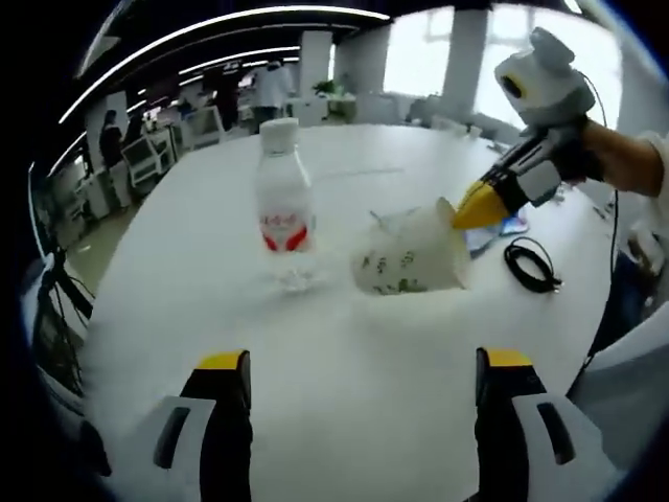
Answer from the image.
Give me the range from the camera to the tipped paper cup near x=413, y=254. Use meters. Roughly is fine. 0.15 meters
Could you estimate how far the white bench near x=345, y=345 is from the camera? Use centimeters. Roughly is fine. 21 centimeters
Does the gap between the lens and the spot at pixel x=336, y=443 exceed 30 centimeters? No
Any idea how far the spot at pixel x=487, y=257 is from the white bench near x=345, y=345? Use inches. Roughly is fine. 10 inches
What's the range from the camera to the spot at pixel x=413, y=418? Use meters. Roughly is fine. 0.15 meters
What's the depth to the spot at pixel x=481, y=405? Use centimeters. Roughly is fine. 6 centimeters
